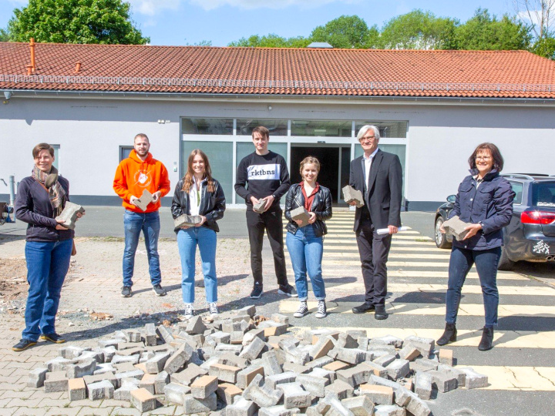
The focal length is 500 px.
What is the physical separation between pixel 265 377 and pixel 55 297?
2.40 m

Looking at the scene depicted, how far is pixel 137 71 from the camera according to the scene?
66.6 feet

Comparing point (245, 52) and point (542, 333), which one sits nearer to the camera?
point (542, 333)

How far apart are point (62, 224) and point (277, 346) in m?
2.35

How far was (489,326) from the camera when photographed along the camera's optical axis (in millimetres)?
4935

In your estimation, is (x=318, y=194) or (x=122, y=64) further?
(x=122, y=64)

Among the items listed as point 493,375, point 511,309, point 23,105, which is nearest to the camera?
point 493,375

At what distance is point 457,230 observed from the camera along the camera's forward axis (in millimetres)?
4773

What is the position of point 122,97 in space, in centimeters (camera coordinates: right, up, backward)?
(-573, 410, -1832)

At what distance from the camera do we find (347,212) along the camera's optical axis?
18595mm

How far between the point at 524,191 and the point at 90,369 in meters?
7.43

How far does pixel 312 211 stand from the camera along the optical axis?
5686 millimetres

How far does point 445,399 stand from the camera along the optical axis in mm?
3903

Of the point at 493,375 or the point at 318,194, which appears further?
the point at 318,194

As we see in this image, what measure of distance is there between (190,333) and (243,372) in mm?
1126

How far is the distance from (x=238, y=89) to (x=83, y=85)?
5774mm

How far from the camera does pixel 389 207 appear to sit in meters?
5.68

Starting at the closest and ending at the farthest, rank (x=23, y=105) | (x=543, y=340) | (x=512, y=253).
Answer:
(x=543, y=340) < (x=512, y=253) < (x=23, y=105)

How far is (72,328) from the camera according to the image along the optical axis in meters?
5.36

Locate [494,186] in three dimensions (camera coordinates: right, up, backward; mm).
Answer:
(2106, 206, -4822)

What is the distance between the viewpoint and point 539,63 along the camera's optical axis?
76.2 feet

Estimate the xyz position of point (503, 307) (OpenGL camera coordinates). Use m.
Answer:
(2.97, -1.31, -6.51)

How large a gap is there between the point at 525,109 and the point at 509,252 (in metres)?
12.4
